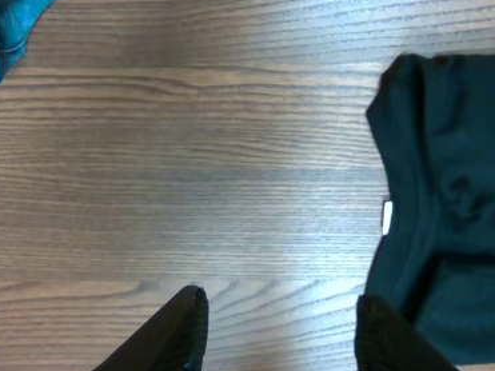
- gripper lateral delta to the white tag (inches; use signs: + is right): 3.0
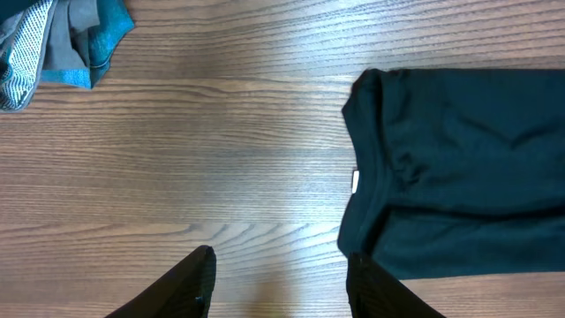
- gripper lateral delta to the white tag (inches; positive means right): 3.1
